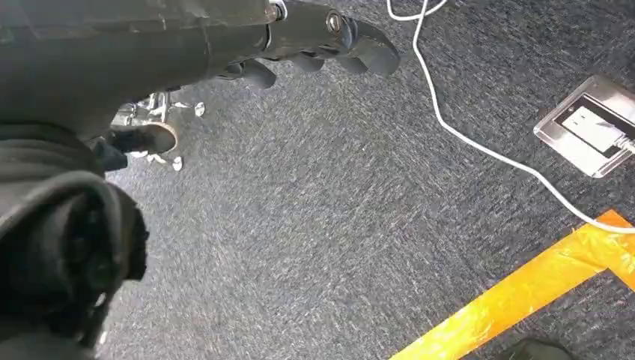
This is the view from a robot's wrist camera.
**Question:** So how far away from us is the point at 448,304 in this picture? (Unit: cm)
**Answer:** 55.0

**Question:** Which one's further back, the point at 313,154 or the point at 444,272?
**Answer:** point at 313,154

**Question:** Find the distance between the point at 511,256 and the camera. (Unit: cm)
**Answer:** 50.0

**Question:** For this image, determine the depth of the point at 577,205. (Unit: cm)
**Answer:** 45.7

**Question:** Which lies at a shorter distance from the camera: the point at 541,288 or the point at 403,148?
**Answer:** point at 541,288

